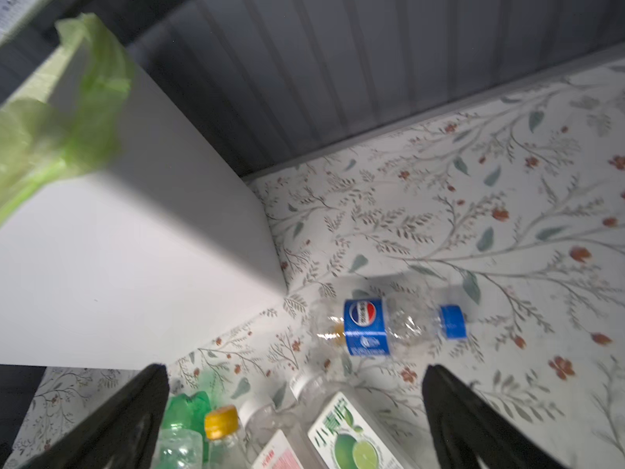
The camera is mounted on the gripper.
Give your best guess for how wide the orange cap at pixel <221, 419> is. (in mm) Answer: 30
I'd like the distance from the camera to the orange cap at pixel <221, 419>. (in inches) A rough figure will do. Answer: 9
